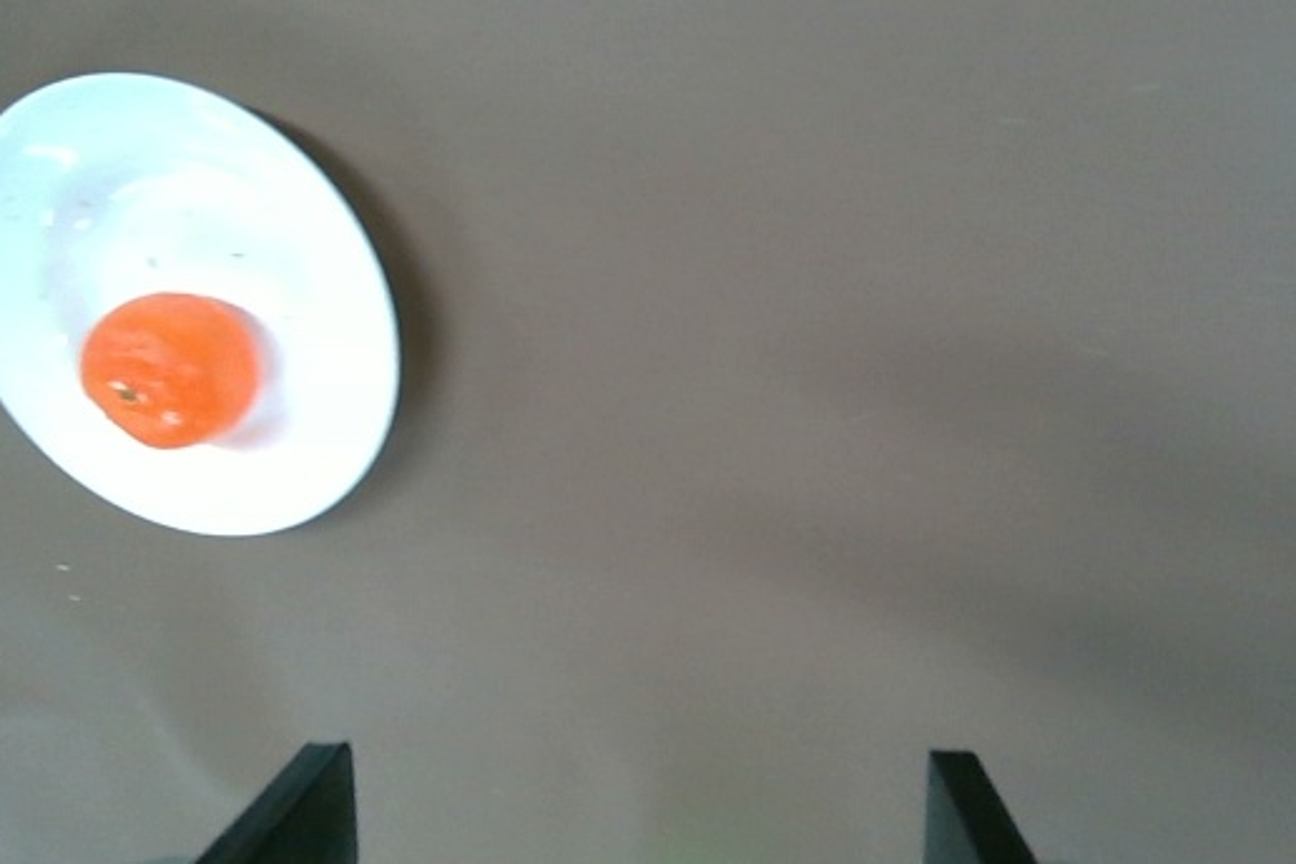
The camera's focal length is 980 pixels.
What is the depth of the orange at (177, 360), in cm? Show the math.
Real span ~ 7.4 cm
Edges: (177, 292), (177, 448)
Span in pixels = 448 - 292 = 156 px
Depth = focal length * real span / span in pixels = 980 * 7.4 / 156 = 46.5 cm
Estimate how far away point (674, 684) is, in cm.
53.6
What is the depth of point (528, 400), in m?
0.485
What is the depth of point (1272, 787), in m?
0.503
